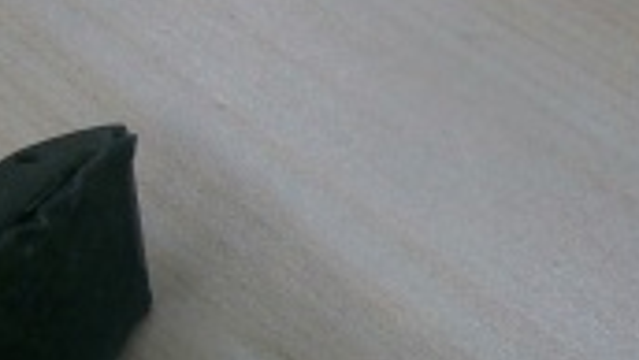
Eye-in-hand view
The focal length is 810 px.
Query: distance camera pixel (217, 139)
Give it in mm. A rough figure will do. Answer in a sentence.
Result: Relative to the camera, pixel (217, 139) sits at a depth of 112mm.
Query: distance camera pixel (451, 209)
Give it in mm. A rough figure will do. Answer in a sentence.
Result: Relative to the camera, pixel (451, 209) sits at a depth of 104mm.
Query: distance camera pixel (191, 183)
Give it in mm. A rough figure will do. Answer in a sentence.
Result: Relative to the camera, pixel (191, 183) sits at a depth of 110mm.
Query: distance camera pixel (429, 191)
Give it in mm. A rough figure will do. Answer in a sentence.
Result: Relative to the camera, pixel (429, 191) sits at a depth of 105mm.
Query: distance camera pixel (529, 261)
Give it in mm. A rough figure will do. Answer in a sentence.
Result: Relative to the camera, pixel (529, 261) sits at a depth of 99mm.
